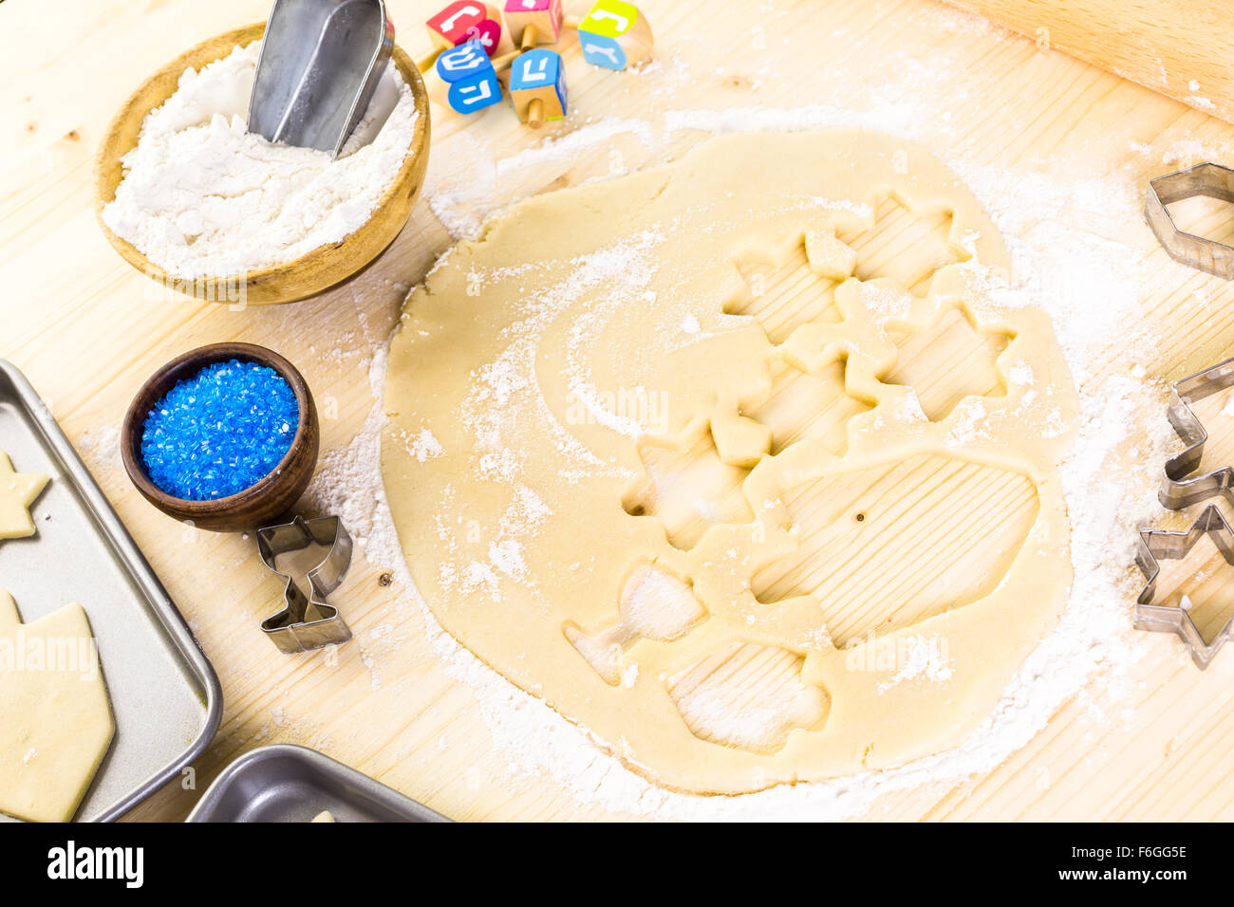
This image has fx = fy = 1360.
Question: Looking at the picture, what's the actual width of the colorful dreidel at (538, 86) in mm?
Answer: approx. 33 mm

Question: check: width of the rolled out cookie dough at (687, 378) < 300 mm? Return a boolean.
Answer: false

Question: Range to the wooden bowl with blue sugar at (226, 444) in mm?
Answer: approx. 692 mm

